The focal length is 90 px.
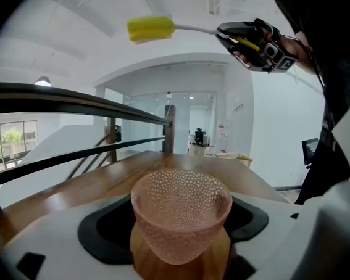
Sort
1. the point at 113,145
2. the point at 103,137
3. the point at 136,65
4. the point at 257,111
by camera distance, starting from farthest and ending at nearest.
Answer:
the point at 103,137
the point at 136,65
the point at 257,111
the point at 113,145

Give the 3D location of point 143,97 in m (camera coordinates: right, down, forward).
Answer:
(-1.347, -1.826, 3.761)

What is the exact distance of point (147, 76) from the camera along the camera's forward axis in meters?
3.41

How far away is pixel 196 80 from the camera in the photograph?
10.030ft

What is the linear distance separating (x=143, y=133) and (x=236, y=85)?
360.9 cm

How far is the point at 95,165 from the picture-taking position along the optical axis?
157.6cm

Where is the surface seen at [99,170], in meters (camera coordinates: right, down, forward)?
(-0.296, 0.111, 0.297)

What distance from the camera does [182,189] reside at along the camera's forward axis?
0.325 ft

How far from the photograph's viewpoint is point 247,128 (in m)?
1.38

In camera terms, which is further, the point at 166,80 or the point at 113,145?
the point at 166,80

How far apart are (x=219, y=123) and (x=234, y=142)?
2.694 feet

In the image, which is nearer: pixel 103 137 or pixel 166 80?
pixel 103 137

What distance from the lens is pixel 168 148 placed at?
1.42 metres

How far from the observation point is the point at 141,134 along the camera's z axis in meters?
3.92

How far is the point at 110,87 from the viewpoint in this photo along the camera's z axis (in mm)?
2720

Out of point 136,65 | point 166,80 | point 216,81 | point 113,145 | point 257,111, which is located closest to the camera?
point 113,145

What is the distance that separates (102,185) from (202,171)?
33.9 cm

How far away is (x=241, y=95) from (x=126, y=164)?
86.95 inches

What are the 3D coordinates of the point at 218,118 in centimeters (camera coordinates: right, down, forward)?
(147.0, -77.0, 298.9)

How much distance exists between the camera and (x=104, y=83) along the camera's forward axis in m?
2.43

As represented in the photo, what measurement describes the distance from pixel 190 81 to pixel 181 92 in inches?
21.02

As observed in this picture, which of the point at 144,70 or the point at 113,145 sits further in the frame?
the point at 144,70

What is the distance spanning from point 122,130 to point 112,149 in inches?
146.37
